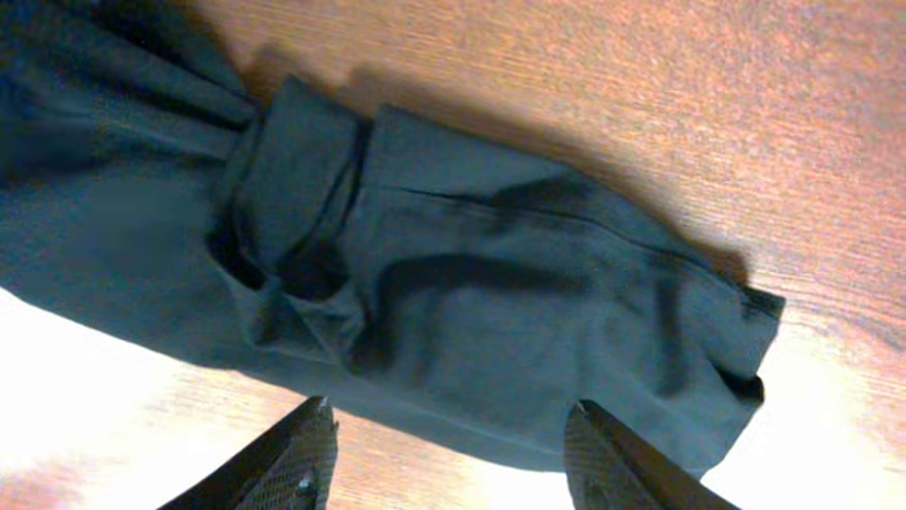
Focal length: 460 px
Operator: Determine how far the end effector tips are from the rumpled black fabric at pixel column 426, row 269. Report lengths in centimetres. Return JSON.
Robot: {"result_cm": 13.5}
